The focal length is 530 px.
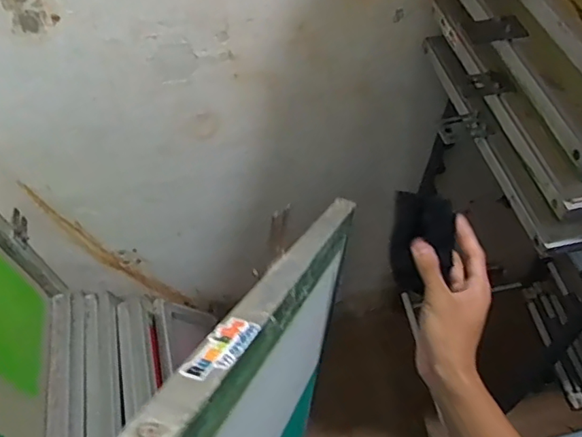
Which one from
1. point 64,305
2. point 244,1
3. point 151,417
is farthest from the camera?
point 64,305

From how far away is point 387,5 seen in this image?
95.1cm

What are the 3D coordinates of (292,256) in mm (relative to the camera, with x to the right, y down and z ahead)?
(1, 34, 483)

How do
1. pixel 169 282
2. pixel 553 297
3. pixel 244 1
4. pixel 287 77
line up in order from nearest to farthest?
pixel 244 1 → pixel 287 77 → pixel 169 282 → pixel 553 297

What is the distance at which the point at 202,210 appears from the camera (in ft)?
4.124

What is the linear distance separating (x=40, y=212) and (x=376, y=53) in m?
0.781

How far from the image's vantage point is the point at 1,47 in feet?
2.821

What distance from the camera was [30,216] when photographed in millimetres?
1162

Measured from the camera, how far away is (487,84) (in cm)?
74.1

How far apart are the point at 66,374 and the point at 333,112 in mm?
817

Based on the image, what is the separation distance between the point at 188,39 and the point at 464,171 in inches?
34.29

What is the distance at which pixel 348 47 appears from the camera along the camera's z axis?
100.0cm

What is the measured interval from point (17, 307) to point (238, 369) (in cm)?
93.0

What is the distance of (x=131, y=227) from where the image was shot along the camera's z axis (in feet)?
4.151

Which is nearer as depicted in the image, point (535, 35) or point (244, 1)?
point (535, 35)

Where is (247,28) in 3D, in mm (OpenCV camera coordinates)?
(-73, -326, 914)

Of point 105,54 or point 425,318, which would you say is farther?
point 105,54

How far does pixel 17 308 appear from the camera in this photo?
3.618 ft

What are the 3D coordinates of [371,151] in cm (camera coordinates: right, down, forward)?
(18.5, -15.3, 120.3)

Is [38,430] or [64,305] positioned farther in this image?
[64,305]

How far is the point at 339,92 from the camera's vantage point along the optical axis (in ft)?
3.558

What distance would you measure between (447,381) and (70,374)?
38.54 inches

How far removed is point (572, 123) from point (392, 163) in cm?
64.5
